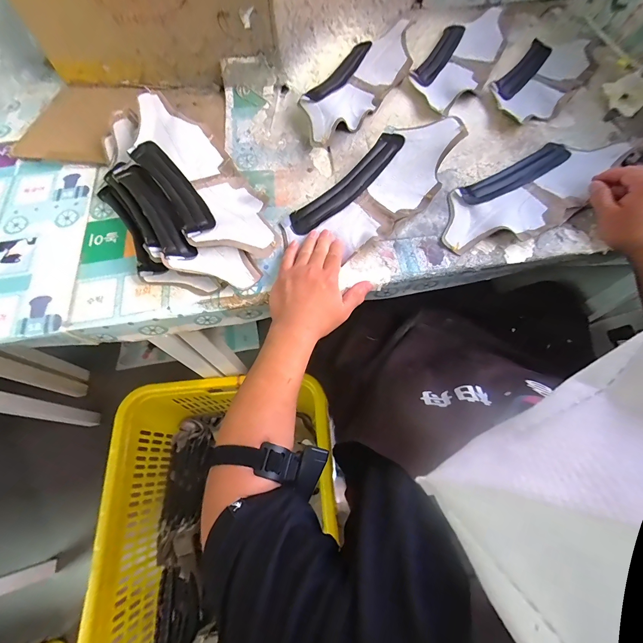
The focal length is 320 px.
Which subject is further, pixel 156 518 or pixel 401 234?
pixel 156 518

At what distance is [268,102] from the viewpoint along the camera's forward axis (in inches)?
26.08

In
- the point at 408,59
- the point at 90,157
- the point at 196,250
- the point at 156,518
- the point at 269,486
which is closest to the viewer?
the point at 269,486

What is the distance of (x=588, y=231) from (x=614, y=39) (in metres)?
0.50

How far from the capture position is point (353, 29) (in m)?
0.72

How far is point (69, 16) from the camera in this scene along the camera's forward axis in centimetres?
60.6

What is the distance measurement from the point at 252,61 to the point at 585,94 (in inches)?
25.43

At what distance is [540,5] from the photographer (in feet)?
2.37

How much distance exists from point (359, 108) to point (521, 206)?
0.36 meters

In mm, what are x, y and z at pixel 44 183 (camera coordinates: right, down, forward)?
(-512, -255, 586)

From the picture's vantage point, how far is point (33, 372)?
1021 millimetres

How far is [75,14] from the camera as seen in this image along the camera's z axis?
60.4cm

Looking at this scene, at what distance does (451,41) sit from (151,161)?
751 millimetres

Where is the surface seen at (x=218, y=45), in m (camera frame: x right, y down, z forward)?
(-0.204, -0.546, 0.627)

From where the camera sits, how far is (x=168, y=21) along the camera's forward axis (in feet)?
1.99

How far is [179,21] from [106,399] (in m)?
1.22

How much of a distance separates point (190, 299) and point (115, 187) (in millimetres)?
252

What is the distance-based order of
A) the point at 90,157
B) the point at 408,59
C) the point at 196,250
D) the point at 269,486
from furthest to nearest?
the point at 408,59
the point at 90,157
the point at 196,250
the point at 269,486

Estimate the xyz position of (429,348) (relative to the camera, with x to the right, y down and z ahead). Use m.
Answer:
(0.174, 0.043, 0.513)

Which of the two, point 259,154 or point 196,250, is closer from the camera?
point 196,250

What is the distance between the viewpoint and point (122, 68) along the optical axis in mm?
677

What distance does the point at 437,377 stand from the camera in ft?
1.38

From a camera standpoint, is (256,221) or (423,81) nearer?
(256,221)
